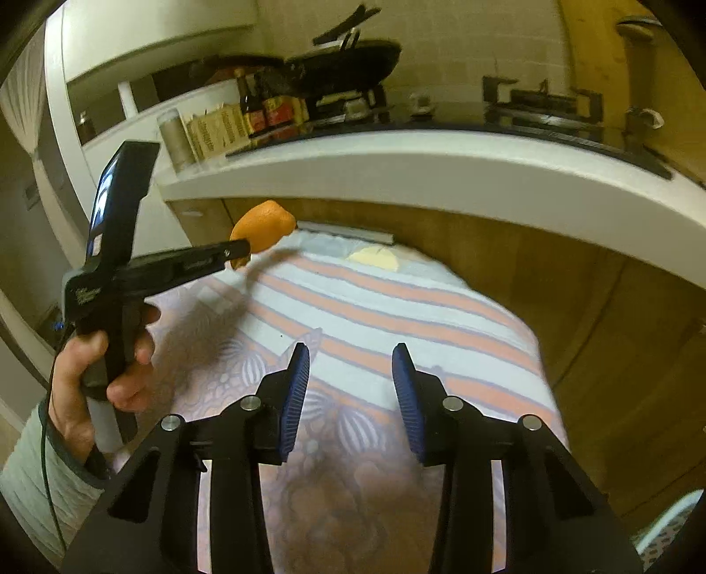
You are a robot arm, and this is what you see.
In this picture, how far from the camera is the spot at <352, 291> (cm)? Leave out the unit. 24.1
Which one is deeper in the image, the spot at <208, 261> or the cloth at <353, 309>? cloth at <353, 309>
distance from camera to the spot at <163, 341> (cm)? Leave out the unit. 25.3
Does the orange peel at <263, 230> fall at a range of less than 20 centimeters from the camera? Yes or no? no
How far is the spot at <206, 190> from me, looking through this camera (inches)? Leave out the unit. 17.6
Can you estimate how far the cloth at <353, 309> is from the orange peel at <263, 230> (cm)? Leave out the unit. 11.7
